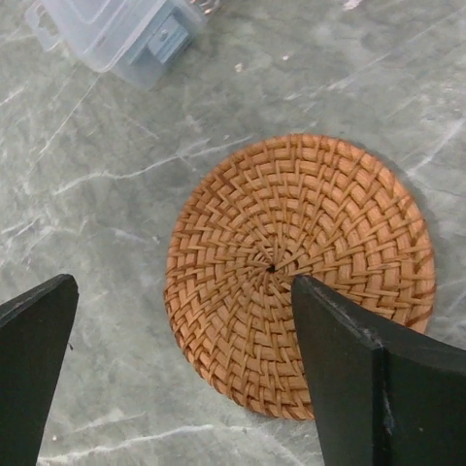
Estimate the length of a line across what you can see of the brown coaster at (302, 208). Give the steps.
Actual size ≈ 10.7 cm
Edge pixels: (184, 354), (401, 185)
Size in pixels = sqrt((401 - 184)^2 + (354 - 185)^2) = 275 px
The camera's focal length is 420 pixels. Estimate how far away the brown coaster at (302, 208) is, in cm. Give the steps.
Depth = focal length * actual size / size in pixels = 420 * 10.7 / 275 = 16.3 cm
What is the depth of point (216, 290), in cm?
17.4
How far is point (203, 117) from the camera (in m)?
0.20
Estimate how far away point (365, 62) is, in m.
0.16
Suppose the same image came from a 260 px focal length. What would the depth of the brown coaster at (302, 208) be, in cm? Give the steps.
Depth = focal length * actual size / size in pixels = 260 * 10.7 / 275 = 10.1 cm
